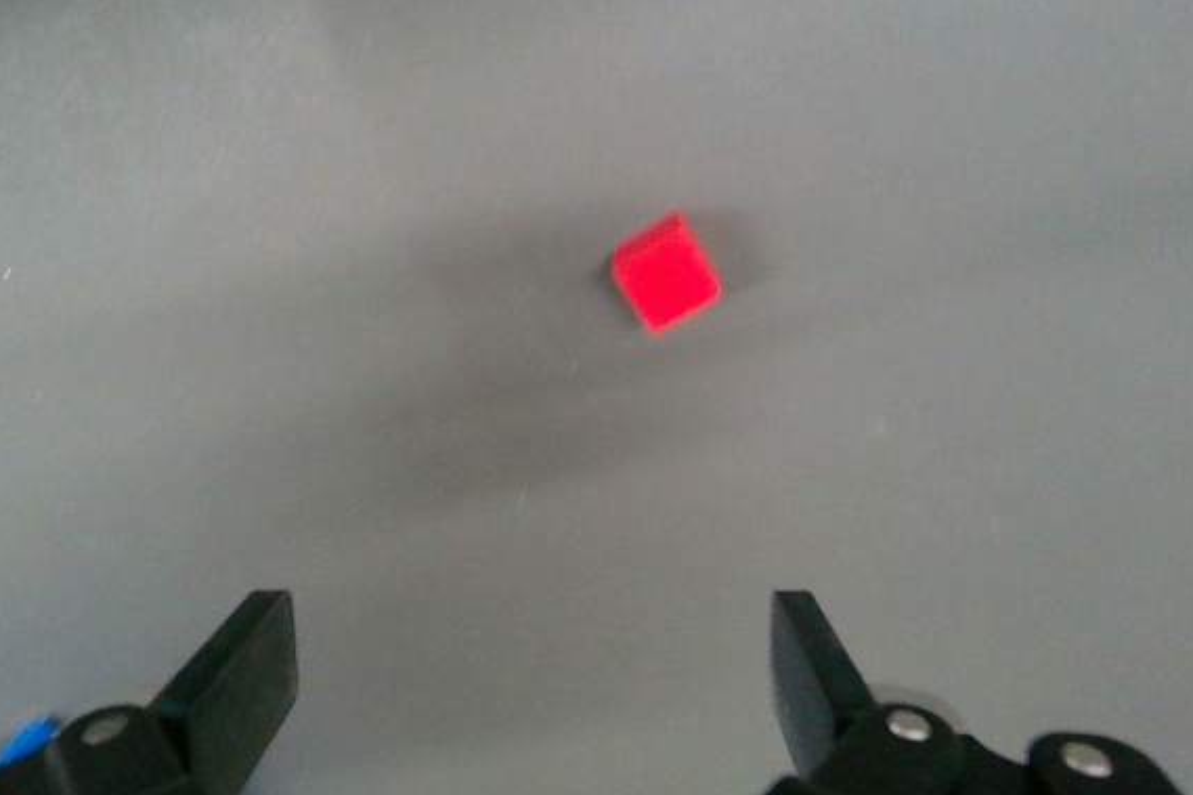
The true width of the red cube seen at [663, 273] is 4.0 centimetres.
The red cube seen at [663, 273] has a depth from the camera of 35.9 centimetres.
